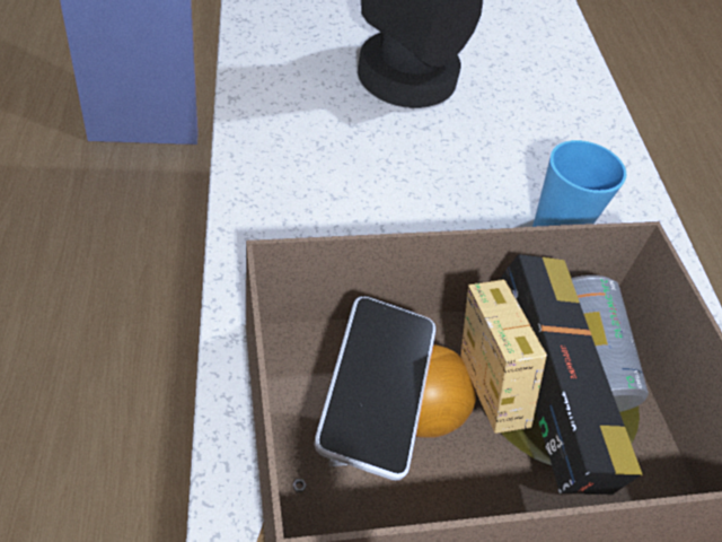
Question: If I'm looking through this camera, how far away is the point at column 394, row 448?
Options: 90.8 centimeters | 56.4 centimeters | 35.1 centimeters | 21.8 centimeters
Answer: 56.4 centimeters

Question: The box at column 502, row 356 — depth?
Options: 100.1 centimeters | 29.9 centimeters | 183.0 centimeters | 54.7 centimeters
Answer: 54.7 centimeters

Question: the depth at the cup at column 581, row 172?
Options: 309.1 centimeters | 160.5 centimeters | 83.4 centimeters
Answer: 83.4 centimeters

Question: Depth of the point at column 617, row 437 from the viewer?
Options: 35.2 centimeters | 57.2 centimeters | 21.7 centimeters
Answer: 57.2 centimeters

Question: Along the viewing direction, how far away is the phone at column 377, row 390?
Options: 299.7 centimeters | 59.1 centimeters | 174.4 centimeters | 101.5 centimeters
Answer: 59.1 centimeters

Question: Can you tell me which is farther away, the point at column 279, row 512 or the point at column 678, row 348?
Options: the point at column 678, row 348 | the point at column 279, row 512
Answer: the point at column 678, row 348

